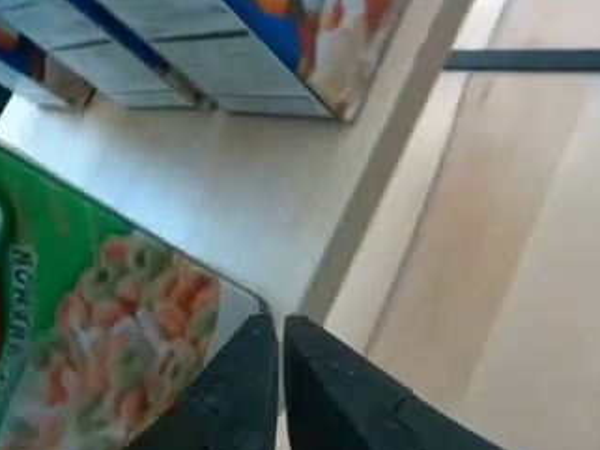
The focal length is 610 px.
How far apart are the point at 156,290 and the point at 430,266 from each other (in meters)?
0.193

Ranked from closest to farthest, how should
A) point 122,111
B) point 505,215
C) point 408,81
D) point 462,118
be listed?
point 408,81, point 122,111, point 505,215, point 462,118

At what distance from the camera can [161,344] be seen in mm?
109

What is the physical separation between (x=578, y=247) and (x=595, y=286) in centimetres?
1.7

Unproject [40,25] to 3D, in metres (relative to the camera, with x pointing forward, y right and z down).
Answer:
(0.152, -0.068, -0.052)

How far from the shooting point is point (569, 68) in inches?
11.25

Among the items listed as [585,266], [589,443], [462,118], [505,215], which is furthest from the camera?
[462,118]

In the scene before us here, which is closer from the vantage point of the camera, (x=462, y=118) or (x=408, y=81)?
(x=408, y=81)

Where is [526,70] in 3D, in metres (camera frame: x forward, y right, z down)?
(0.298, 0.104, -0.072)

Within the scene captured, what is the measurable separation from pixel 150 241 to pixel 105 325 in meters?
0.016

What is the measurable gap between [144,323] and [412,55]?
0.275 ft

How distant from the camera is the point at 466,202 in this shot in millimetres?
285

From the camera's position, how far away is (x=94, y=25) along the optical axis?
0.463ft

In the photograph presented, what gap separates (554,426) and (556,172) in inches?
4.10

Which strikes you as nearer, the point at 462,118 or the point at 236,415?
the point at 236,415

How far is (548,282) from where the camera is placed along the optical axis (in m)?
0.250

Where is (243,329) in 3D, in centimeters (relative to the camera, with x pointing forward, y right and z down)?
(9.7, -0.9, 1.7)

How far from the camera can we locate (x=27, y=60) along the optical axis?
7.68 inches

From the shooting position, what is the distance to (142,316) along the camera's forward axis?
105 millimetres

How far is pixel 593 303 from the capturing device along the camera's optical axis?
0.238 meters

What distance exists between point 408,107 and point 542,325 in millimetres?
140

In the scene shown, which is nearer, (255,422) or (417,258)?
(255,422)

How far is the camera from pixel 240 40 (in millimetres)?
120
